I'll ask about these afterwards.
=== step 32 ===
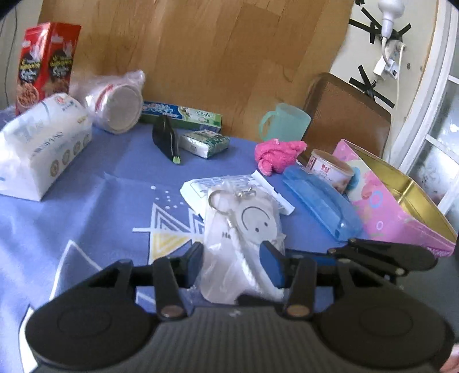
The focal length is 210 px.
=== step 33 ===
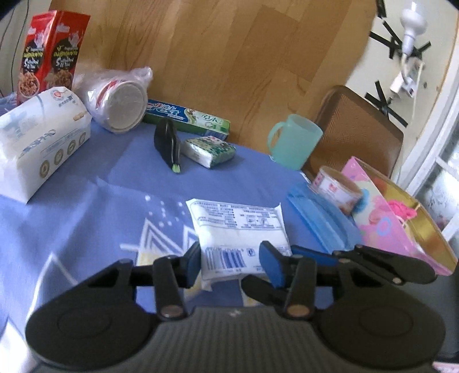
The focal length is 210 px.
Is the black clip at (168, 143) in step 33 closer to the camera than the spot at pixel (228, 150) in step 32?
yes
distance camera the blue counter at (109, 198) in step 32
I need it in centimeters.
18.0 cm
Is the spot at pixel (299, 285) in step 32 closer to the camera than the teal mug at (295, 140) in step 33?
yes
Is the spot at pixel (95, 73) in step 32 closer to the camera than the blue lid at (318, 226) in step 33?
no
